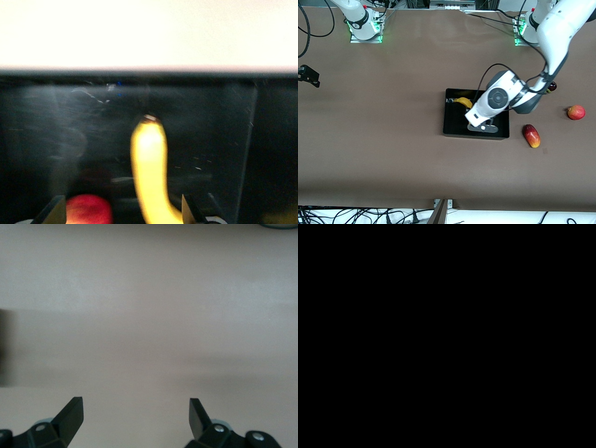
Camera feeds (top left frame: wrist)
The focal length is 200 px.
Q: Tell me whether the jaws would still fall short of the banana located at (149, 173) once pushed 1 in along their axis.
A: Yes.
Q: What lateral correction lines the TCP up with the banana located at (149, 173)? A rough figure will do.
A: Right by 1 in.
